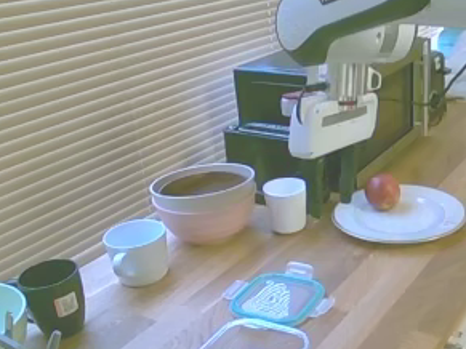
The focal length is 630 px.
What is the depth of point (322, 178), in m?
0.906
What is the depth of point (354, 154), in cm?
97.3
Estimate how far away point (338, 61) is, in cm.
76.7
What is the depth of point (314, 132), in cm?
84.7
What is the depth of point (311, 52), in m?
0.731
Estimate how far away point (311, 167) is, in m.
0.897
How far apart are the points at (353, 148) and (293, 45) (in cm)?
25.8
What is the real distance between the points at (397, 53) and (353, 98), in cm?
11.9
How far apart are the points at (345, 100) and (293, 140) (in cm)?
9.9
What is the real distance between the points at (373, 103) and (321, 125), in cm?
14.5
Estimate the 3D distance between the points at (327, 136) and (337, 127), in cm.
2.7
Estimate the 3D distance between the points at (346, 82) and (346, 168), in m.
0.161
